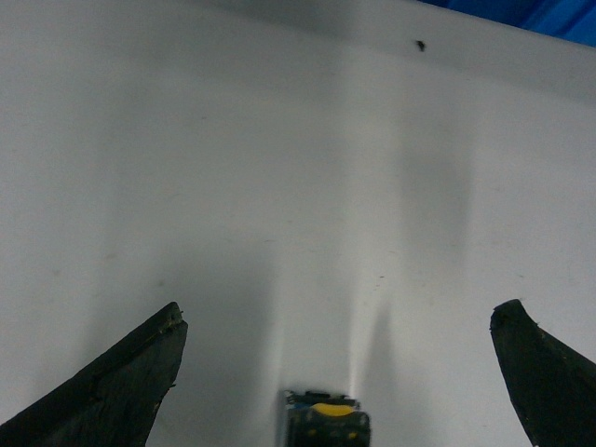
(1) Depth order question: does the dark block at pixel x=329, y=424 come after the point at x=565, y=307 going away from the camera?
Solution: No
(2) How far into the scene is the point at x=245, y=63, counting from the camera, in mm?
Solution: 176 millimetres
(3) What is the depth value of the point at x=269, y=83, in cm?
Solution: 17.6 centimetres
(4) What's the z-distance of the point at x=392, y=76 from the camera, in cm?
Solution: 18.4 centimetres
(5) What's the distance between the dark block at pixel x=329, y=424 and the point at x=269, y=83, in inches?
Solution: 5.8 inches
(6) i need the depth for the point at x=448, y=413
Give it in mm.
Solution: 162 millimetres
